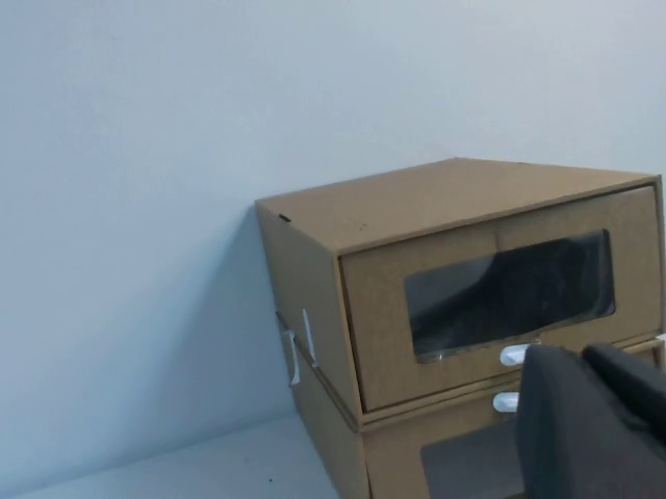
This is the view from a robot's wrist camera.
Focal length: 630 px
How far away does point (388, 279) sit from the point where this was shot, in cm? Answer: 39.0 centimetres or so.
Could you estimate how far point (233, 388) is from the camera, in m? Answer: Roughly 0.619 metres.
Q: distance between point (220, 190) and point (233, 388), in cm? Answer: My estimate is 19.4 centimetres.
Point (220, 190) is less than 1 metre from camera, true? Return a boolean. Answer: true
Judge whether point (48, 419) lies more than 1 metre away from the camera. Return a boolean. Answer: false
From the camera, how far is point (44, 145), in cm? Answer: Somewhere near 53.2 centimetres.
